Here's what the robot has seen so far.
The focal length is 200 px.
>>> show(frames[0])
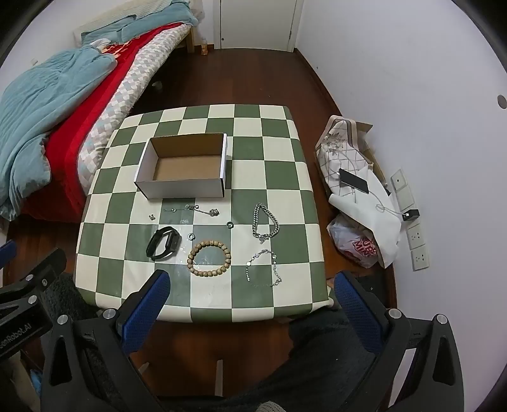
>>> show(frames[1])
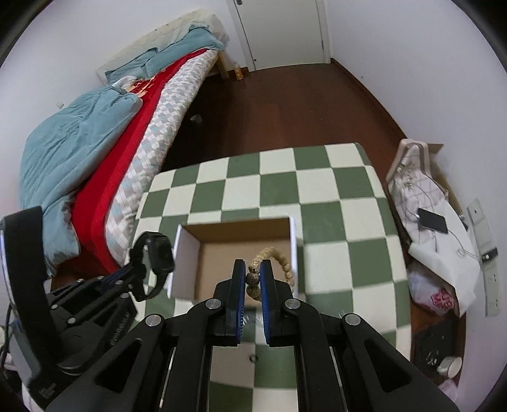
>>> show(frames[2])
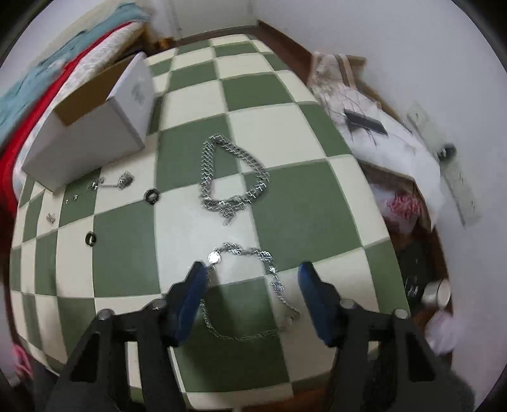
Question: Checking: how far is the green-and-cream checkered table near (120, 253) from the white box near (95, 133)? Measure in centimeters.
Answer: It comes to 11.6 cm.

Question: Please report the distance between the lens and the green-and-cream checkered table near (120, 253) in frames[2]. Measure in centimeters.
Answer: Looks like 13.4 cm.

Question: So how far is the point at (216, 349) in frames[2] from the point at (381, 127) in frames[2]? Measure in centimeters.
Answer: Around 70.4 cm, point to point.

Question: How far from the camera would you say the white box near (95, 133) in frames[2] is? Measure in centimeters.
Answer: It's 12.7 cm away.

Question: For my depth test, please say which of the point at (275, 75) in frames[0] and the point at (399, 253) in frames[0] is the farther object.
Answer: The point at (275, 75) in frames[0] is deeper.

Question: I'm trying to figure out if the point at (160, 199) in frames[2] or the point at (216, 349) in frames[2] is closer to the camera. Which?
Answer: The point at (216, 349) in frames[2] is in front.

